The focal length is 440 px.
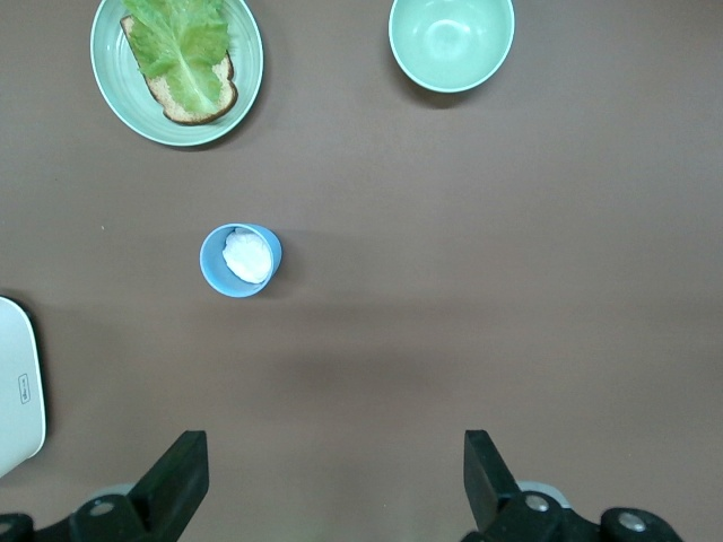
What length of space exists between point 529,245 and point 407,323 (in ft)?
0.613

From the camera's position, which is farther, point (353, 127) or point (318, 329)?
point (318, 329)

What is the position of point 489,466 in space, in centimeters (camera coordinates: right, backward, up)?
(3.5, -12.3, -5.4)

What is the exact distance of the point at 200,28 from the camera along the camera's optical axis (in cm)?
48.8

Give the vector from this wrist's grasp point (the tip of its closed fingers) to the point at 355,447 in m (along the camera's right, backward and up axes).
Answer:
(-0.003, -0.448, -0.179)

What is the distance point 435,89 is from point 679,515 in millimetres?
685

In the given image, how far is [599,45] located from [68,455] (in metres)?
0.886

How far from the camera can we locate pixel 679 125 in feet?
1.758

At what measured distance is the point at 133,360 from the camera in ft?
1.939

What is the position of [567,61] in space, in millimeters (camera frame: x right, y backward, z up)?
(245, -524, 259)

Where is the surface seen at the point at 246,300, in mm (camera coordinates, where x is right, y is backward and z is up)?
(-156, -577, -33)

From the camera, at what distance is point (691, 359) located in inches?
23.16

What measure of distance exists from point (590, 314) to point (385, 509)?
0.397 meters

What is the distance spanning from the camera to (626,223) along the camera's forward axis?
1.826 feet

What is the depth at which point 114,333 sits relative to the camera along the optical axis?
58.4cm

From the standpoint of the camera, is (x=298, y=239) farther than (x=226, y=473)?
No

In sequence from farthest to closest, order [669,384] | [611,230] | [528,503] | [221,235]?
[669,384] > [611,230] > [221,235] > [528,503]

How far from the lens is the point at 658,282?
57.0 cm

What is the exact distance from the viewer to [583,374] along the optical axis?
0.592 m

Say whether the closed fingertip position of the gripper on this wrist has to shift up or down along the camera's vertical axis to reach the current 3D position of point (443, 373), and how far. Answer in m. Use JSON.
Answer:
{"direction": "down", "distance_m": 0.069}

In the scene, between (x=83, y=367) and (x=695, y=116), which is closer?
(x=695, y=116)

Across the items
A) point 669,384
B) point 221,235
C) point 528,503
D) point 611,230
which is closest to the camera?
point 528,503

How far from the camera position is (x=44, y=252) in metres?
0.565

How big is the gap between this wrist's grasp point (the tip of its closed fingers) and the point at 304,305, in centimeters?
42.0

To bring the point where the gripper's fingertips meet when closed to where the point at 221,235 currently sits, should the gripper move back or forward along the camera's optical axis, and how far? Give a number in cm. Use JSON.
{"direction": "forward", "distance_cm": 34.4}

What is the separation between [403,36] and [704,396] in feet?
2.032

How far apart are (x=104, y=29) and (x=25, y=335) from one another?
0.390 meters
